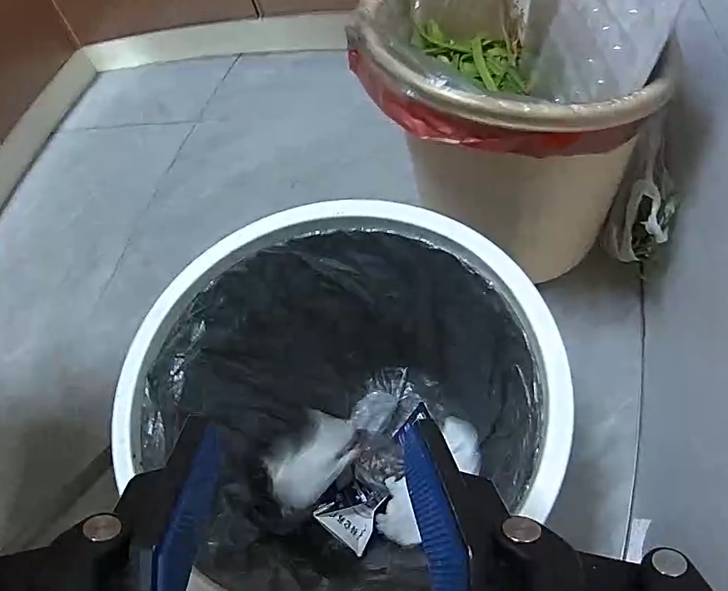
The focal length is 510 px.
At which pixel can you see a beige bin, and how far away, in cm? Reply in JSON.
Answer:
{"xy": [516, 183], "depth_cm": 39.7}

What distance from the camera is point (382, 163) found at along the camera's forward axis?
0.69m

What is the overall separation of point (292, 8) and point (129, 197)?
0.42m

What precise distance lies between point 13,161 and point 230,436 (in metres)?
0.83

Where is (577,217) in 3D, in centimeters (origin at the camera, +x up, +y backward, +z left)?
(7.1, -44.4, -19.9)

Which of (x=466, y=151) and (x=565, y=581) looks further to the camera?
(x=466, y=151)

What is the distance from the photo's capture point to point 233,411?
0.34 m

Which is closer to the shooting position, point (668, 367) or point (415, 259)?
point (415, 259)

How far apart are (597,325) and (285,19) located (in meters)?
0.69

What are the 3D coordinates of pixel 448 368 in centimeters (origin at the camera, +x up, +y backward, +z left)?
(-5.5, -38.3, -6.4)

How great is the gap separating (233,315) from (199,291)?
30 millimetres

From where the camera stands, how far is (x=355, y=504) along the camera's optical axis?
37.9cm

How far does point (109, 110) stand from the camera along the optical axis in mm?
881

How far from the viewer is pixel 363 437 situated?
0.40m

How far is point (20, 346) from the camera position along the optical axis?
62.6 centimetres

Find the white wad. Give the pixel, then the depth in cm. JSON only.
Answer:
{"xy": [307, 464], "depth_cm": 38.7}

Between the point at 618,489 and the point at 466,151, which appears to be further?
the point at 618,489

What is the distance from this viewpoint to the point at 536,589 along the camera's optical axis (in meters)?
0.06

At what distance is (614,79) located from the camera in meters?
0.35
